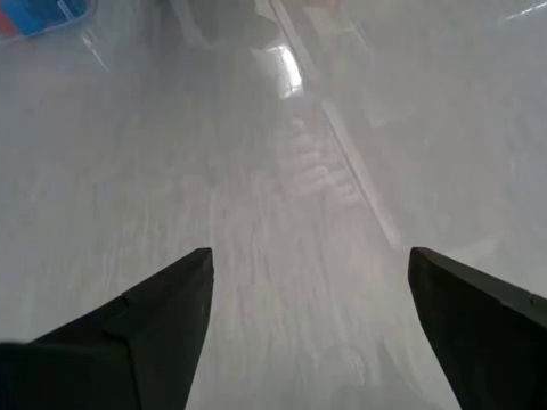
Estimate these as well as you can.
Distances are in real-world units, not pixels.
I'd like to know the distance between point [150, 144] and point [500, 260]. Round it.
Answer: approximately 23 cm
Could you figure out which of point [447, 301] and point [241, 224] is farther away?
Answer: point [241, 224]
Out of point [189, 68] and point [227, 171], which one is the farther away?
Answer: point [189, 68]
